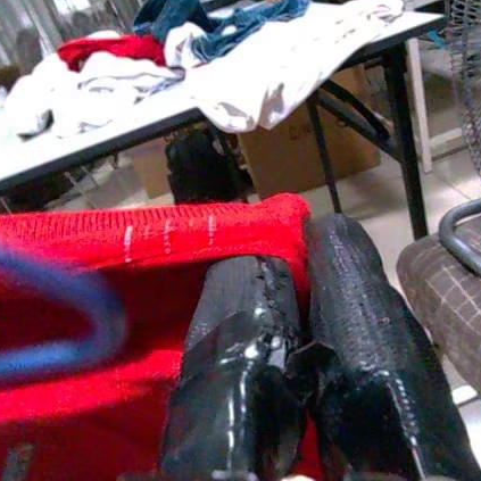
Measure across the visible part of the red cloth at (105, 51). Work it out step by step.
True size ~ 18.7 cm
Edges: (59, 55), (163, 48)
Size in the image = sqrt((163 - 59)**2 + (55 - 48)**2) = 104 px
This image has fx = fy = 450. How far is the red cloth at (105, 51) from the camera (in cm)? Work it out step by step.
Depth = focal length * true size / size in the image = 450 * 18.7 / 104 = 80.9 cm
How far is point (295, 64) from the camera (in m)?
0.663
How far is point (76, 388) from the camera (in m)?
0.091
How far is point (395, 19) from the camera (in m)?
0.729
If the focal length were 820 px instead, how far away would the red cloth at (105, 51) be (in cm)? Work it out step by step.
Depth = focal length * true size / size in the image = 820 * 18.7 / 104 = 147.4 cm
